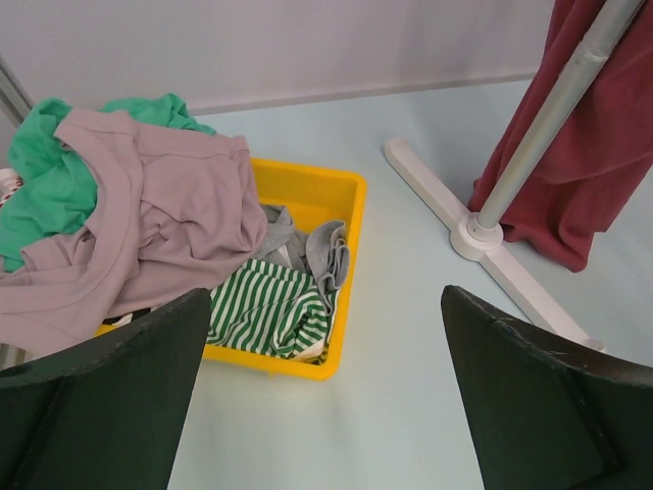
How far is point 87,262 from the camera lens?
1.189ft

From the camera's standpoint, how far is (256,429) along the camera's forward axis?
0.382m

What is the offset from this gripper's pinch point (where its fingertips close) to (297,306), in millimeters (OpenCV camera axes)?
(-28, 36, 214)

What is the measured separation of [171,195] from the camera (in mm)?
408

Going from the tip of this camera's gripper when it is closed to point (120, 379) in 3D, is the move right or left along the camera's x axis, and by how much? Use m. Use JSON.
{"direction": "left", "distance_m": 0.044}

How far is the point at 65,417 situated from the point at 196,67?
0.615 metres

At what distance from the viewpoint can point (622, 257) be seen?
1.655ft

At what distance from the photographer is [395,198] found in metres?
0.542

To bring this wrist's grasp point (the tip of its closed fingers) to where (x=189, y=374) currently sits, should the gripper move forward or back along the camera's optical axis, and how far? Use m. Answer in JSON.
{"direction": "back", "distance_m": 0.022}

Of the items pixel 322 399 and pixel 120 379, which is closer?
pixel 120 379

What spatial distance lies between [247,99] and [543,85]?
44.8cm

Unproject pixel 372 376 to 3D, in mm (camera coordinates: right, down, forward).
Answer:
(45, 133, 413)

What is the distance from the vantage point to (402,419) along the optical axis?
15.42 inches

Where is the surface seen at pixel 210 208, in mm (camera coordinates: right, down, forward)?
(-120, -40, 402)

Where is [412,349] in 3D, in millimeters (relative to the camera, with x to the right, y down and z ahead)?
(89, 109, 430)

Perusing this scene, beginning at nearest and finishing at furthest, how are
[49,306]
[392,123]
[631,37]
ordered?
[631,37] → [49,306] → [392,123]

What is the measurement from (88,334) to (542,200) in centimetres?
48.3

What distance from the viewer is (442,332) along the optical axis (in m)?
0.442

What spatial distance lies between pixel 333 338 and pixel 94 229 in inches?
9.55

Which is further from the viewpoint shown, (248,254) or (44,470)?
(248,254)

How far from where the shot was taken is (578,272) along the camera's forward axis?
1.607 feet

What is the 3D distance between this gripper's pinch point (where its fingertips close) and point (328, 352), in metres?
0.228

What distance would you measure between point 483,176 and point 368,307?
209 mm

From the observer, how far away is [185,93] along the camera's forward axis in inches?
24.23

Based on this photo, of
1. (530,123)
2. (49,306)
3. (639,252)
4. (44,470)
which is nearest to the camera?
(44,470)

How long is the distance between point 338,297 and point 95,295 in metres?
0.215
